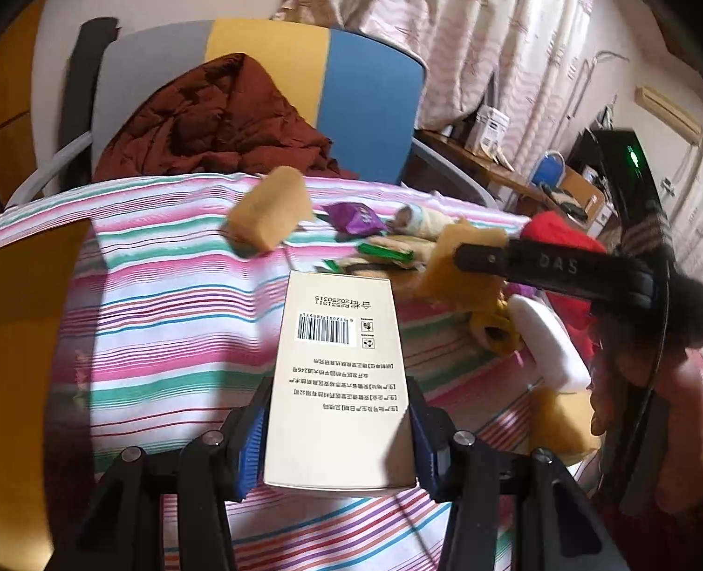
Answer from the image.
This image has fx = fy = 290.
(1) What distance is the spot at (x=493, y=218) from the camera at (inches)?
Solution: 21 inches
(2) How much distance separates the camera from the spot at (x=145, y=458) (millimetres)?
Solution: 57 millimetres
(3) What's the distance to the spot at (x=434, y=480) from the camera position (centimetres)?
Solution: 6 centimetres
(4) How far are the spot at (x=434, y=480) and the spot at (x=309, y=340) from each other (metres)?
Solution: 0.07 metres
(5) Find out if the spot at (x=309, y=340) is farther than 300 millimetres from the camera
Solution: No
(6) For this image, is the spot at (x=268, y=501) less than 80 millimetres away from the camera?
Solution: No
